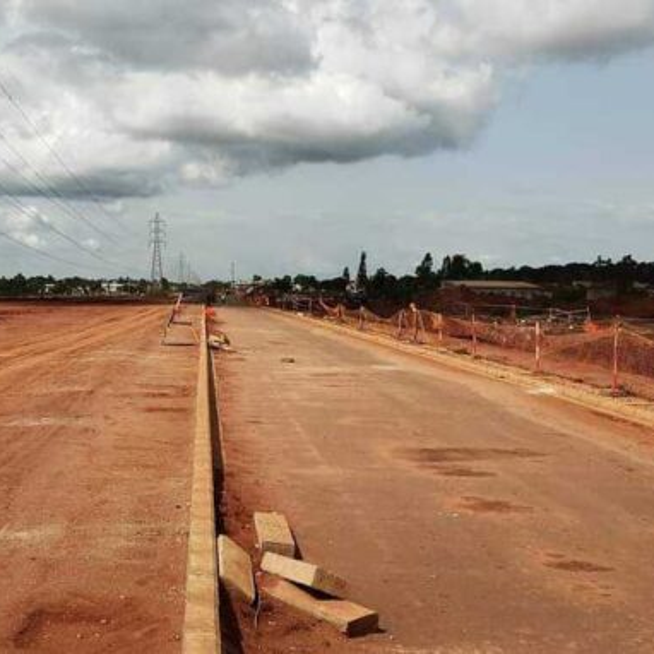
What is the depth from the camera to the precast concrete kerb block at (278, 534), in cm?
675.6
